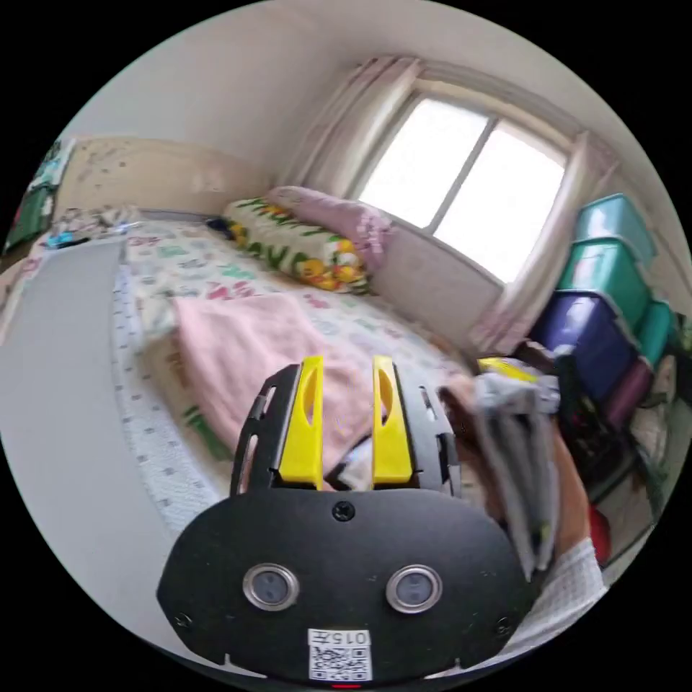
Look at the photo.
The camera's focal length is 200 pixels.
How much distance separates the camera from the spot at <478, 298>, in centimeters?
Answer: 196.5 centimeters
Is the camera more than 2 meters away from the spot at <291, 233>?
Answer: no
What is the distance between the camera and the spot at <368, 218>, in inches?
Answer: 63.6 inches
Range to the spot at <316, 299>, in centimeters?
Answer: 141.7 centimeters
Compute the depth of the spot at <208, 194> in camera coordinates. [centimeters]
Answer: 187.6 centimeters
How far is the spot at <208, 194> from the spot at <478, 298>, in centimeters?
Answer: 376.9 centimeters
